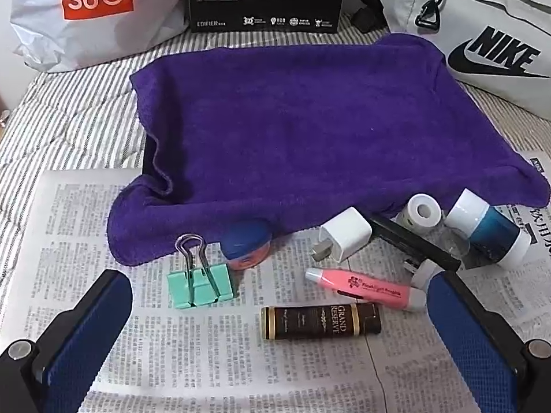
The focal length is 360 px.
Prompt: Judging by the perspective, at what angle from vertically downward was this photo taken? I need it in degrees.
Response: 36 degrees

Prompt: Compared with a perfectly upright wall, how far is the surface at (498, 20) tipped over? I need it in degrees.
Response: 32 degrees

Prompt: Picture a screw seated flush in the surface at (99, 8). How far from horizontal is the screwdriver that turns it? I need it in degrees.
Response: 9 degrees

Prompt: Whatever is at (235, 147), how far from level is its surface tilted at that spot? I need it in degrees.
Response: 1 degree

